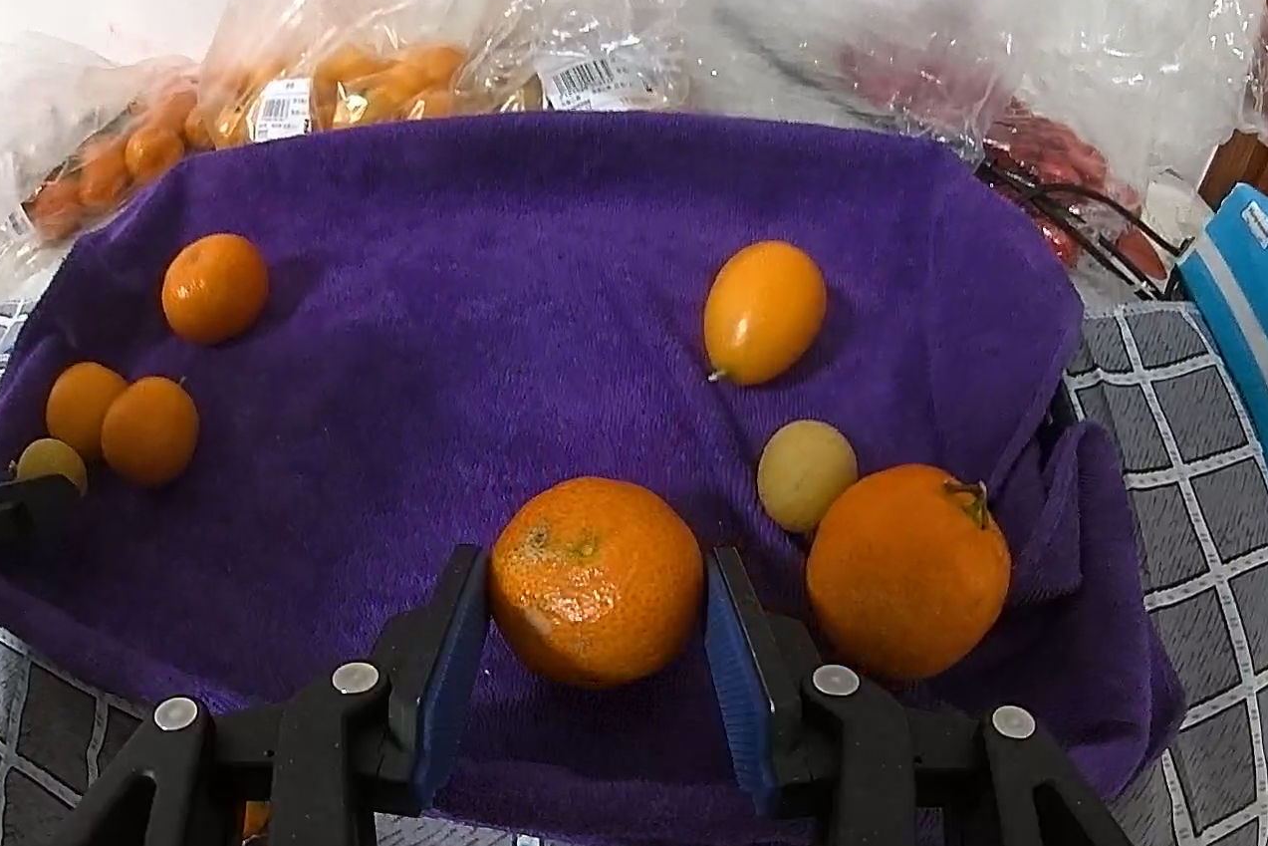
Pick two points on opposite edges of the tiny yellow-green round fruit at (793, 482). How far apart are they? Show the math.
Actual size ~ 2.4 cm
Endpoints: (767, 514), (837, 431)
Size in pixels = sqrt((837 - 767)**2 + (514 - 431)**2) = 109 px
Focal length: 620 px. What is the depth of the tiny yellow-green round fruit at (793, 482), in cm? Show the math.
Distance from the camera = focal length * actual size / size in pixels = 620 * 2.4 / 109 = 13.7 cm
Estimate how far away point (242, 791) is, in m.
0.062
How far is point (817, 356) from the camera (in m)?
0.169
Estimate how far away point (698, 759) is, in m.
0.111
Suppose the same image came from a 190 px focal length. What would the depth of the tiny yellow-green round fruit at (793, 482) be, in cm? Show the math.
Distance from the camera = focal length * actual size / size in pixels = 190 * 2.4 / 109 = 4.2 cm
